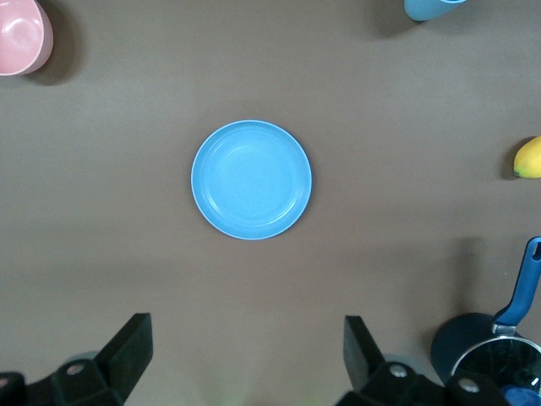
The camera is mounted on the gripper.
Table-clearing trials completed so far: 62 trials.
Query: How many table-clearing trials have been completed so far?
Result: A total of 62 trials have been completed so far.
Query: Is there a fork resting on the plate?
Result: No, there is not.
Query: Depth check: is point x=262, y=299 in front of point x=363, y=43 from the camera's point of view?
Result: no
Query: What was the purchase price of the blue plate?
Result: The photo cannot show that.
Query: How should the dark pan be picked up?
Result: It should be grasped firmly by its handle and kept level.
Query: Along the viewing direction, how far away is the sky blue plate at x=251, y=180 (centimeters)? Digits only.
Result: 56.0
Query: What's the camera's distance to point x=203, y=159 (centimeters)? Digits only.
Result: 54.6
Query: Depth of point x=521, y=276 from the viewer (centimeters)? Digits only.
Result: 49.3
